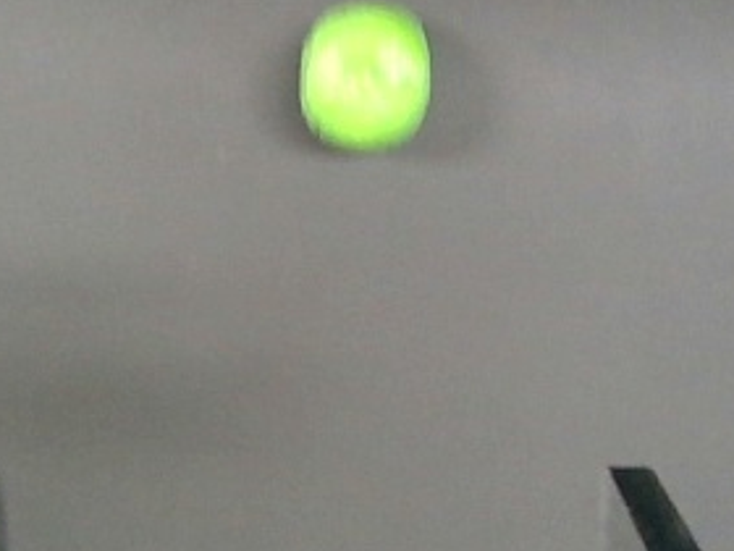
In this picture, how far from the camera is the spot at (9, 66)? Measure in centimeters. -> 55.3 centimeters.
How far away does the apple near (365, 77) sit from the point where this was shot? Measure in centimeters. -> 47.9 centimeters.
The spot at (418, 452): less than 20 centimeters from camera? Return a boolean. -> False
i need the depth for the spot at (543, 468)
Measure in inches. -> 23.6 inches.
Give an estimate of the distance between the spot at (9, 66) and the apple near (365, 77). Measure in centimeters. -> 21.3 centimeters.
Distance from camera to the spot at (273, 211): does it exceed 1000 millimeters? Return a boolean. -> False
